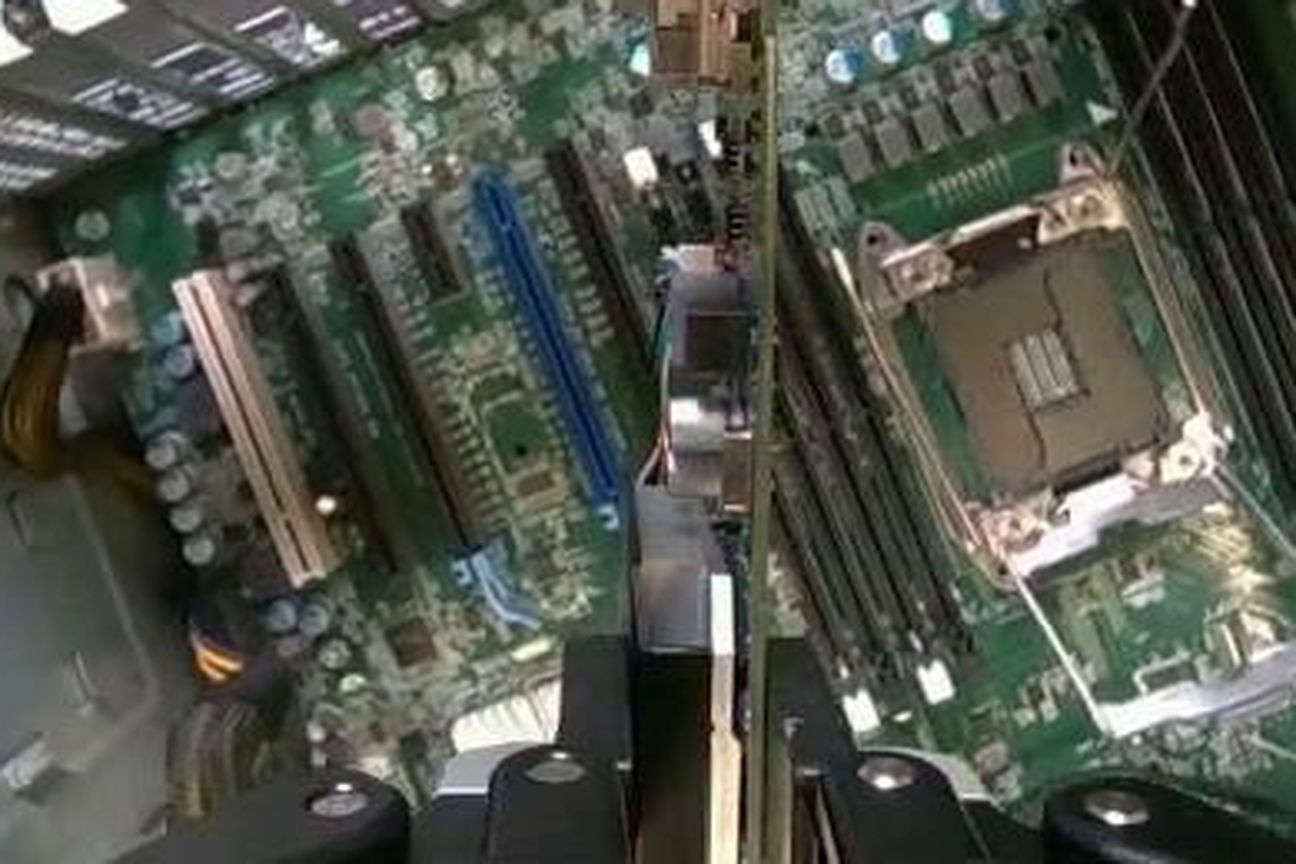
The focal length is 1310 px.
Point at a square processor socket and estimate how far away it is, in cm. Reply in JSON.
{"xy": [1051, 380], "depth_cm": 33.7}
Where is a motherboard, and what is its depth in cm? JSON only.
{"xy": [1118, 503], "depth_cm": 33.1}
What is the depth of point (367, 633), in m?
0.352
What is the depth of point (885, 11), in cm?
33.8
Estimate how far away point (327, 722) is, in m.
0.350
